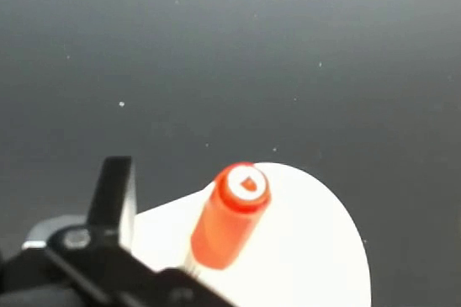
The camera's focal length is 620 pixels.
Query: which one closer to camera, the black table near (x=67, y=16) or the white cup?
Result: white cup
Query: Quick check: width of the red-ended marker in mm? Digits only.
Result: 17
